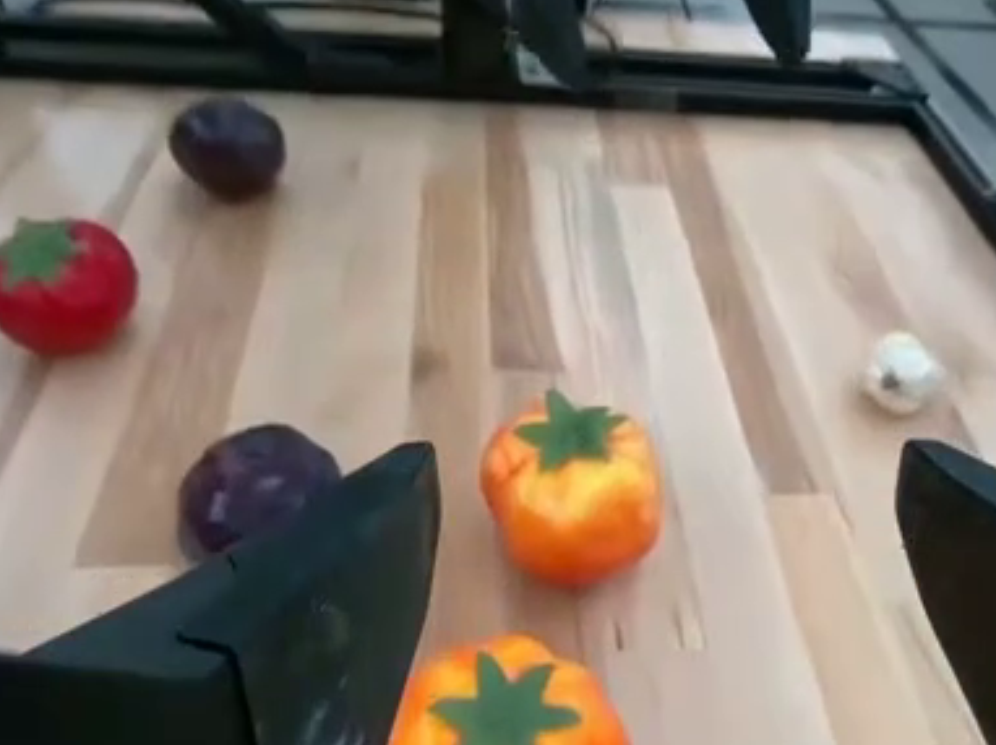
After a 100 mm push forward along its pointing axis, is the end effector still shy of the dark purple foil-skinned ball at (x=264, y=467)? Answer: yes
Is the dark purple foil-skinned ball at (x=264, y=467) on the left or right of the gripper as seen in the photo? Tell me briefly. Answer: Left, that's it.
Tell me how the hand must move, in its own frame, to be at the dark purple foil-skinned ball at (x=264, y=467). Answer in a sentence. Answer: It's 144 mm to the left, 114 mm down and 209 mm forward.
